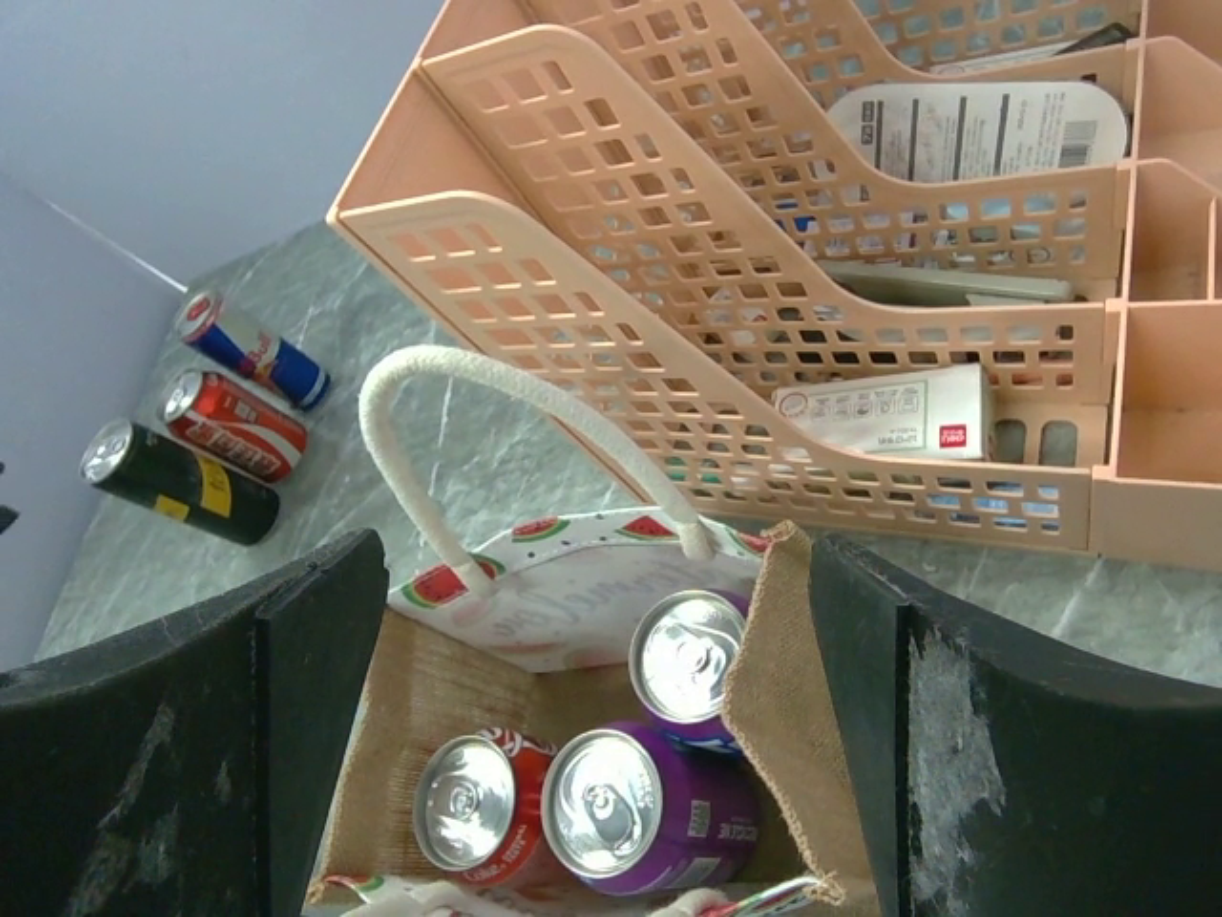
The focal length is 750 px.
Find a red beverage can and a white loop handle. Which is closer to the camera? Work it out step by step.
Red beverage can: at (210, 411), depth ≈ 61.0 cm
White loop handle: at (413, 362), depth ≈ 24.5 cm
Depths: 24.5 < 61.0
Closer to the camera: white loop handle
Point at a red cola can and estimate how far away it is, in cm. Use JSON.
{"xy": [478, 822], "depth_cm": 31.4}
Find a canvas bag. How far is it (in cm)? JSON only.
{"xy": [468, 654], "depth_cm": 39.6}
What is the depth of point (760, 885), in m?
0.33
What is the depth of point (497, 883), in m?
0.31
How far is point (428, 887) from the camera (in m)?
0.30
